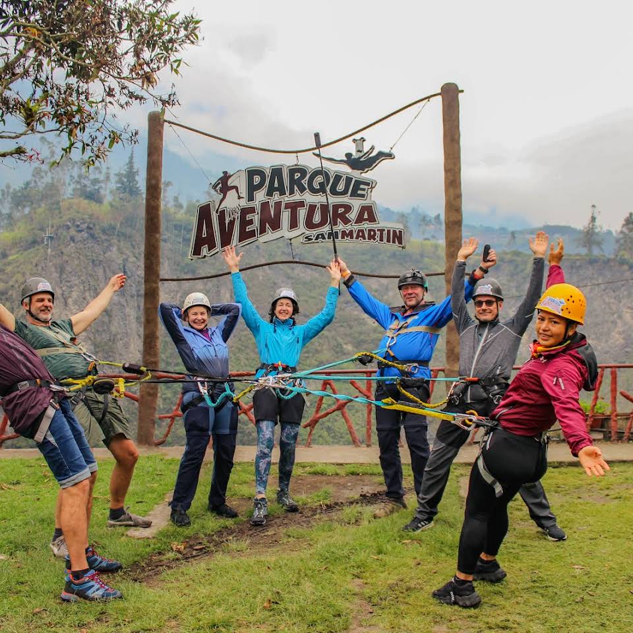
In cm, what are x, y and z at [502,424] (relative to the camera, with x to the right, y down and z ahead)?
(124, 72, 410)

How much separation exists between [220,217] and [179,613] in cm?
787

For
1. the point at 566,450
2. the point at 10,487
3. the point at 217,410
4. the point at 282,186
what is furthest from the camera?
the point at 282,186

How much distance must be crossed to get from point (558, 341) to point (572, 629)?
1.77 m

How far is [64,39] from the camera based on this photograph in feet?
24.4

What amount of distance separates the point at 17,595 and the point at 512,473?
3647 millimetres

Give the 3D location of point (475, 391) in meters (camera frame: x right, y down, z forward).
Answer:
(1.42, 0.67, 5.46)

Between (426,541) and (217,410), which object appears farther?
(217,410)

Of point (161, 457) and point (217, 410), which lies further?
point (161, 457)

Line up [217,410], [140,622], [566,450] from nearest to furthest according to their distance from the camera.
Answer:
[140,622] < [217,410] < [566,450]

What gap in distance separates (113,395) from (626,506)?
517cm

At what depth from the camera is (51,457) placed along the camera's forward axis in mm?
4441

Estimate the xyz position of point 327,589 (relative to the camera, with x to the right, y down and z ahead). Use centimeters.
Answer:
(8, 195, 438)

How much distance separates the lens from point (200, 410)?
6.18 meters

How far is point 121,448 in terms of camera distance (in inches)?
222

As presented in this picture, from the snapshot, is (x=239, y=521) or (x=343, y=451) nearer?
(x=239, y=521)

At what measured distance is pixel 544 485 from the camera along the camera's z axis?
23.9 feet

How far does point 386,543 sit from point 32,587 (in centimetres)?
280

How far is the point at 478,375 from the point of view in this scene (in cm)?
553

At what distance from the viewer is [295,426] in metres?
6.59

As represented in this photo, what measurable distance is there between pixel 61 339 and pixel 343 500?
3583 mm

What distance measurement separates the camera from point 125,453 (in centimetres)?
569

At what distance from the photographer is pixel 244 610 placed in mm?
4078
